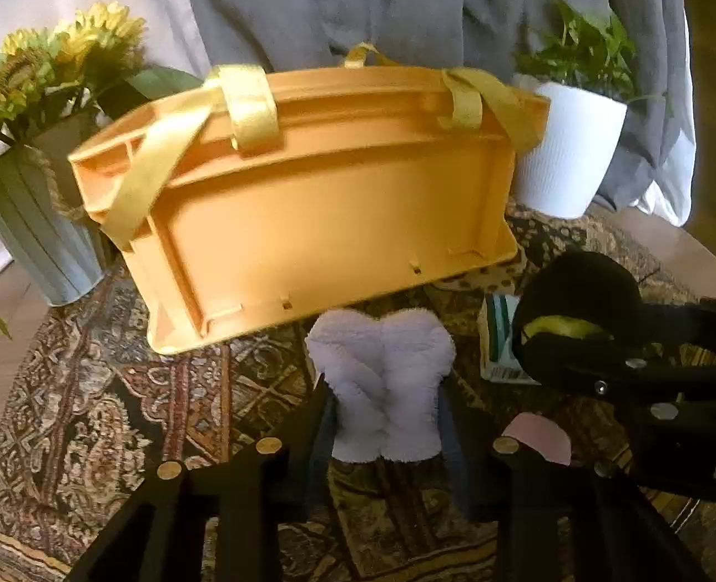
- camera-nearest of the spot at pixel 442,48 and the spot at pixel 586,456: The spot at pixel 586,456
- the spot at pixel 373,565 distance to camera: 4.4 inches
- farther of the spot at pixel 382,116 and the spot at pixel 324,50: The spot at pixel 324,50
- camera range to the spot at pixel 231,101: 4.8 inches
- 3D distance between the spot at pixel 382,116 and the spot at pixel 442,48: 10.5 inches
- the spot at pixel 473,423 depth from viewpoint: 3.4 inches
